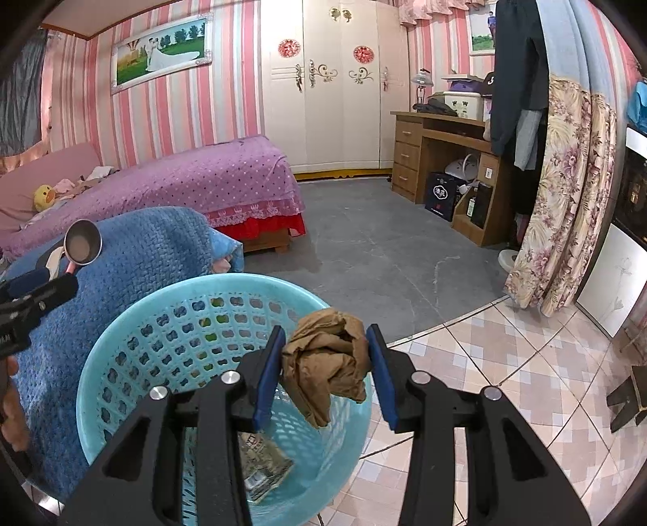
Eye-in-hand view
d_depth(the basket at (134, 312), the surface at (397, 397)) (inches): 5.2
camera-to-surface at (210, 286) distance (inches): 9.7
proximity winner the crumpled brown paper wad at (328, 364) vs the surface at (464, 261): crumpled brown paper wad at (328, 364)
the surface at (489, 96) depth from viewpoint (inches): 44.8
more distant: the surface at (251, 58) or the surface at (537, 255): surface at (251, 58)
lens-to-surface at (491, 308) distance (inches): 34.2
